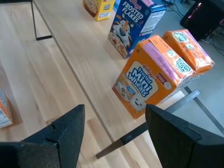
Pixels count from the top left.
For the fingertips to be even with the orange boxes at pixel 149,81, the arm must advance 0.083 m.
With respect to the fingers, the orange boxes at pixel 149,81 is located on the right.
